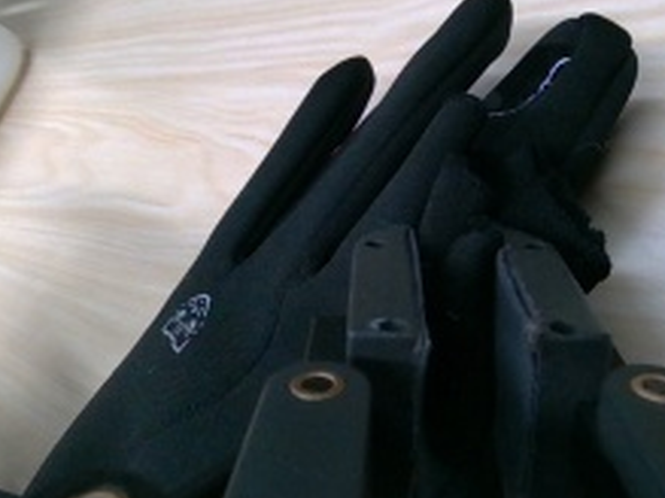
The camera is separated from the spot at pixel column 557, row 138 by 0.113 m.
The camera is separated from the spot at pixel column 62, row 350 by 0.262 m.
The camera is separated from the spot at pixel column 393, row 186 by 0.121 m.
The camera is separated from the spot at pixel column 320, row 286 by 0.122 m.
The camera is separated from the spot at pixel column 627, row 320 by 0.128 m.
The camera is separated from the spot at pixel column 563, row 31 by 0.131 m.
